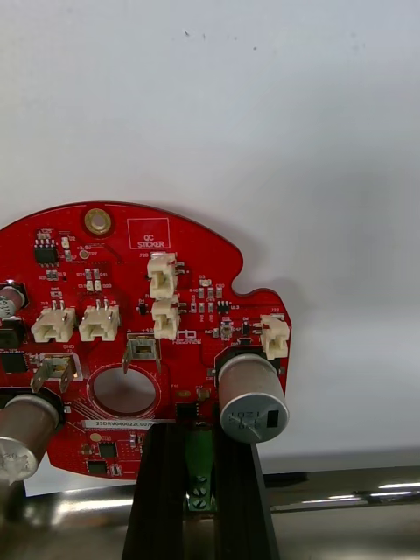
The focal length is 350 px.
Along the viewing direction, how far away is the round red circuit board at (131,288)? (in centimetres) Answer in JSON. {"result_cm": 8.8}
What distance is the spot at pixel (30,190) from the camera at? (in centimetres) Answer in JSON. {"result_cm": 8.8}
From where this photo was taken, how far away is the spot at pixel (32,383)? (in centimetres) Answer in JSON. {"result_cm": 9.2}
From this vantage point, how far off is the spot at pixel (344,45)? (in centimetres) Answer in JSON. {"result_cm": 7.8}
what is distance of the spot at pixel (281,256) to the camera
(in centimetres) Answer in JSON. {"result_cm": 9.7}
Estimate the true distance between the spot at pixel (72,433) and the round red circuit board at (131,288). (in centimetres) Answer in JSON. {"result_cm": 5.4}
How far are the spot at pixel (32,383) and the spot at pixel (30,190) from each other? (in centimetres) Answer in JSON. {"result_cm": 5.2}
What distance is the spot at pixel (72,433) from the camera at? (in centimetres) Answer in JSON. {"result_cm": 10.5}
